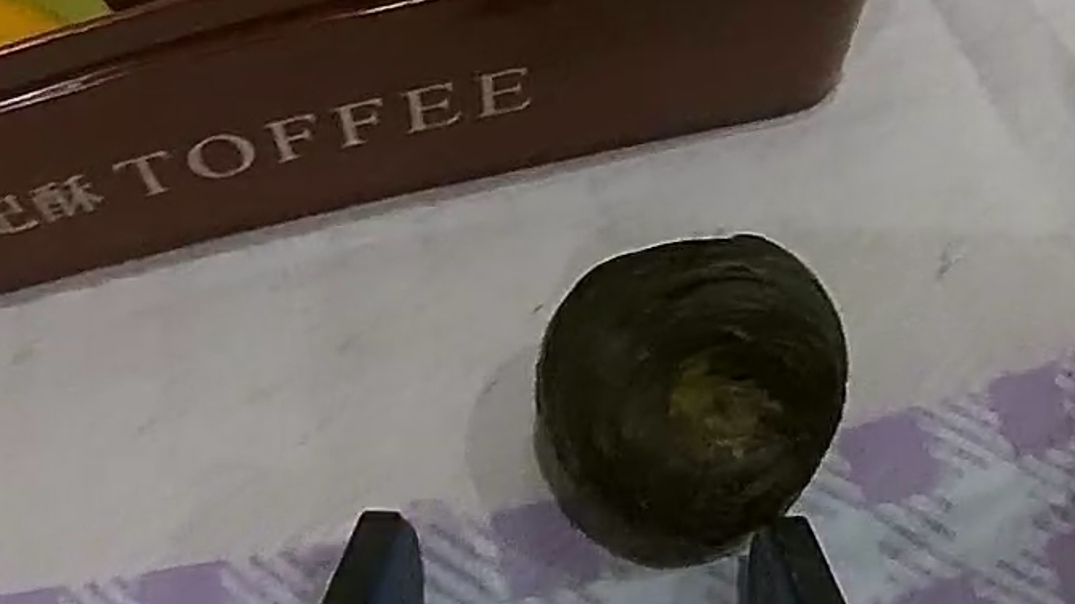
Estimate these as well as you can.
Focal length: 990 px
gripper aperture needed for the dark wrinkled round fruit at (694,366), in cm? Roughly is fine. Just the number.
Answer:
4
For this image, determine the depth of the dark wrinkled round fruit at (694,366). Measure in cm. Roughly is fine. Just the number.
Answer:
12
